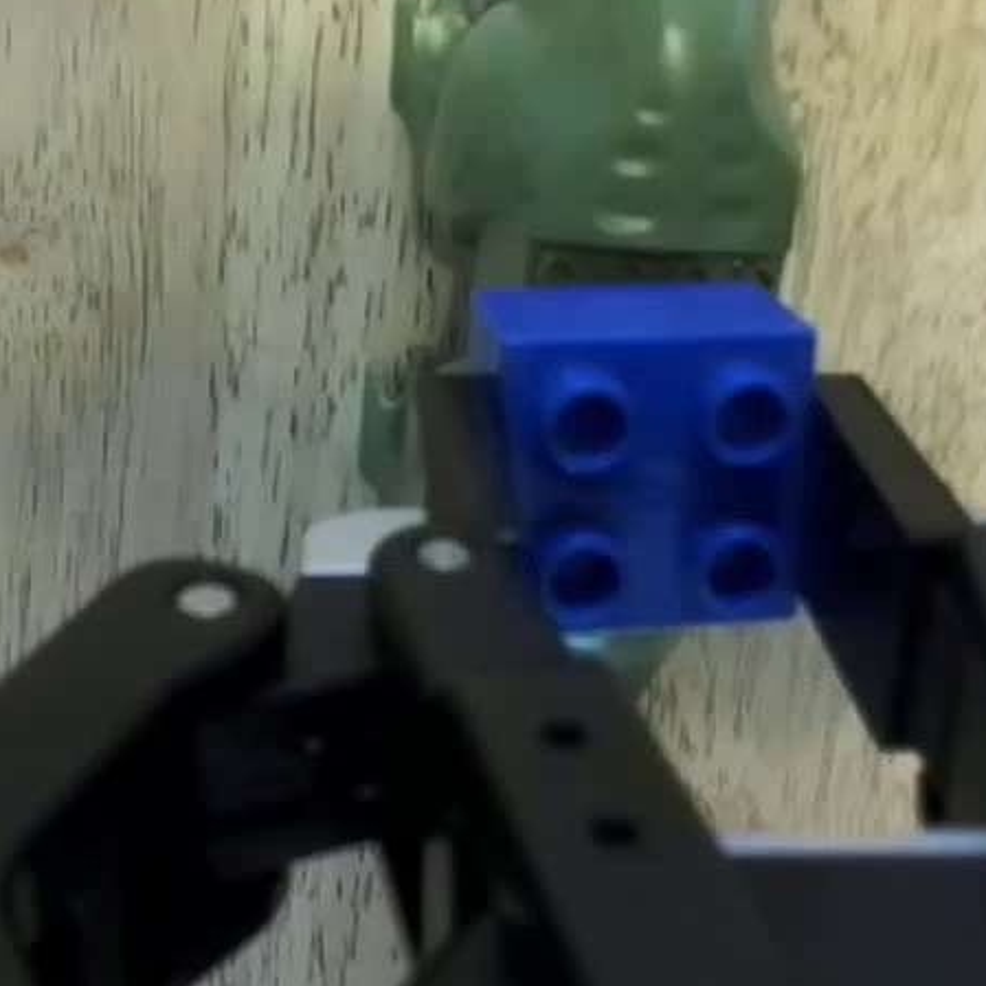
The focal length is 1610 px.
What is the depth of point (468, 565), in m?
0.125
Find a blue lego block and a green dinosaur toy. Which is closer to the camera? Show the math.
Blue lego block: pixel (644, 449), depth ≈ 16.1 cm
Green dinosaur toy: pixel (644, 9), depth ≈ 18.2 cm
Comparison: 16.1 < 18.2
Answer: blue lego block
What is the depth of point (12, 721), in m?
0.105
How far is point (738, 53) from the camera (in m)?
0.184
